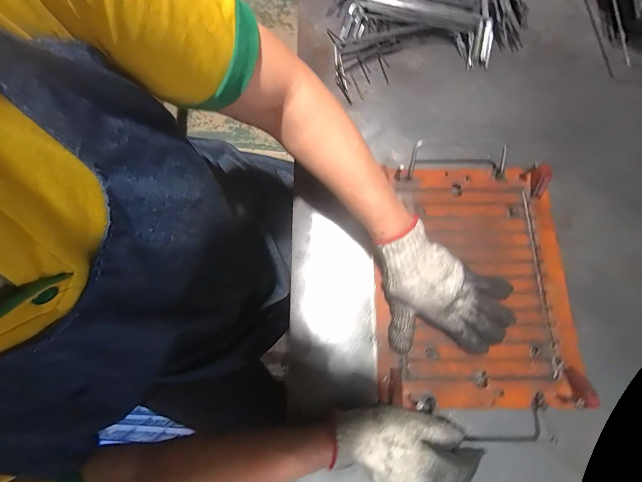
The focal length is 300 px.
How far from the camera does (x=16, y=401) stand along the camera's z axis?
0.17 m

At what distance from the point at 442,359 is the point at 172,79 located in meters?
0.39

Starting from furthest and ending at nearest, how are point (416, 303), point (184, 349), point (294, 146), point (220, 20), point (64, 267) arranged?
point (184, 349)
point (416, 303)
point (294, 146)
point (220, 20)
point (64, 267)

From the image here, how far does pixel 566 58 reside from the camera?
508 millimetres

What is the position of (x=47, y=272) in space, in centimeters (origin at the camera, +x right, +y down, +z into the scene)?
(-15.0, 1.8, 16.6)

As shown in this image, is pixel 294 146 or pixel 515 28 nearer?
pixel 294 146

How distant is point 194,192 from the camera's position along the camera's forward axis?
247 mm

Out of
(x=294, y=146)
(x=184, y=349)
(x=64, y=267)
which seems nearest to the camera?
(x=64, y=267)

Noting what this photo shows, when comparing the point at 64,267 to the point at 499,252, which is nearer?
the point at 64,267

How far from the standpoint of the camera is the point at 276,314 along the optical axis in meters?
0.56

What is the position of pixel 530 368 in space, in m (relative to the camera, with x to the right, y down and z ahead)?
(0.254, 0.154, 0.367)

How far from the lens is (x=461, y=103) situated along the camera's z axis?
0.47 m

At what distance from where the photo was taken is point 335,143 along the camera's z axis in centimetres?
29.4

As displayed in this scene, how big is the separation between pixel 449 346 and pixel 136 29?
417 mm

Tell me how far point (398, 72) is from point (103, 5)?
0.43 meters

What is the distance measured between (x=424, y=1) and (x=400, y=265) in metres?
0.43

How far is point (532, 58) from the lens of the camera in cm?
50.7

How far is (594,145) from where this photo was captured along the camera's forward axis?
44.6cm

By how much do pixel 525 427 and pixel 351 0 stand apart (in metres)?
0.65

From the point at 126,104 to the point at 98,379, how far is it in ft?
0.60

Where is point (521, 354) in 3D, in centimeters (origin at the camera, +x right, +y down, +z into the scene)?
(24.5, 13.9, 37.0)

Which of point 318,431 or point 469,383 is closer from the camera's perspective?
point 318,431

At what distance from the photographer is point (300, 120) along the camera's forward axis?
0.28 metres
